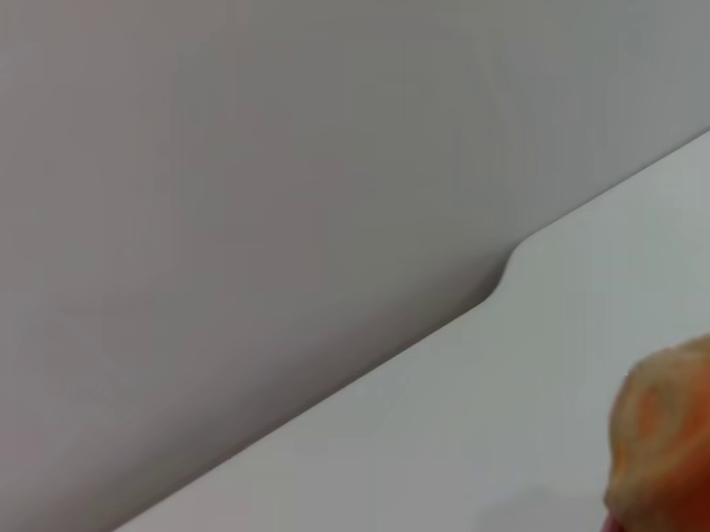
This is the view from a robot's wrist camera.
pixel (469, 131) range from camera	41.0 cm
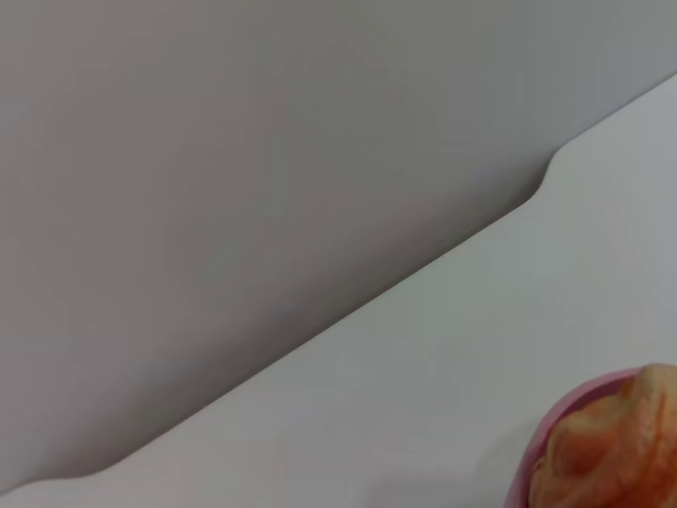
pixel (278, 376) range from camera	38.4 cm
